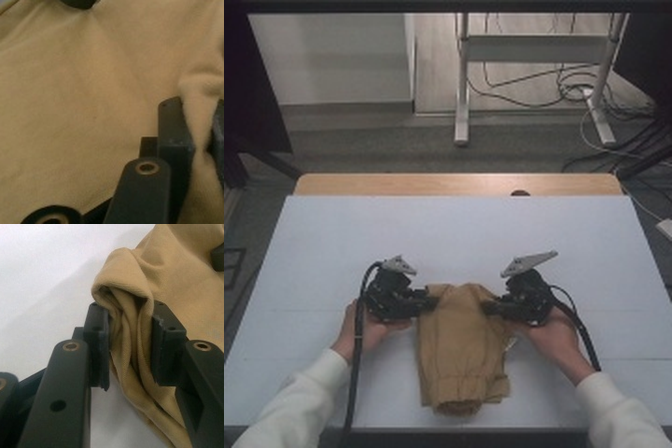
From where the picture was taken, the surface at (99, 122) is about 134 millimeters away.
Measured from the camera, the closer of the cloth @ (57, 120) and the surface at (12, 86) is the cloth @ (57, 120).
The distance between the lens and the surface at (116, 22) is 149 millimeters.
From the lens, the surface at (18, 128) is about 152 millimeters away.
The surface at (211, 204) lies at roughly 73 millimeters from the camera.
The depth of the surface at (207, 160) is 78 millimeters.
Measured from the camera, the surface at (188, 50) is 109 millimeters away.
Measured in 3D, the distance from the surface at (188, 50) to the cloth @ (57, 120) is 71 millimeters.
